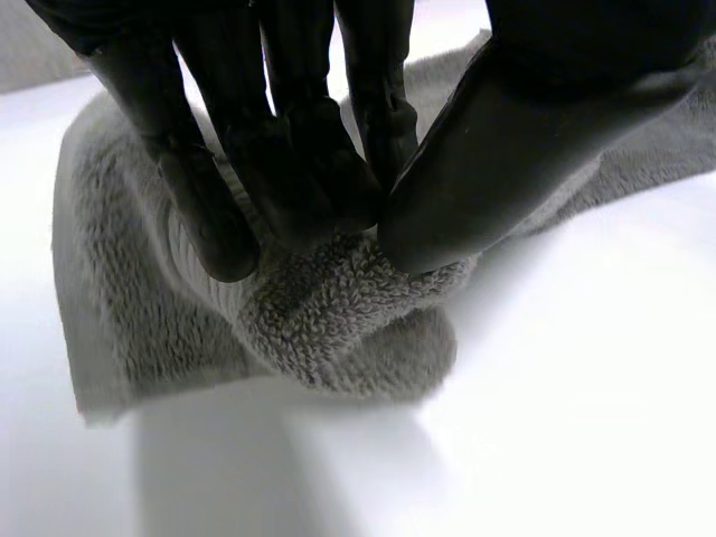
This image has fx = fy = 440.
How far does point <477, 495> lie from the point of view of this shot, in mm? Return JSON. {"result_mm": 147}
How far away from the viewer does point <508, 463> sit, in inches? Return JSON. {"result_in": 6.0}
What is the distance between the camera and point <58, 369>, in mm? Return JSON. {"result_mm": 199}
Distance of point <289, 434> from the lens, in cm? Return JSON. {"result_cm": 16.5}
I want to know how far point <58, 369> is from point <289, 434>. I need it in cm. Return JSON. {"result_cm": 11.7}
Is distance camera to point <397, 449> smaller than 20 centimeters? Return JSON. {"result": true}
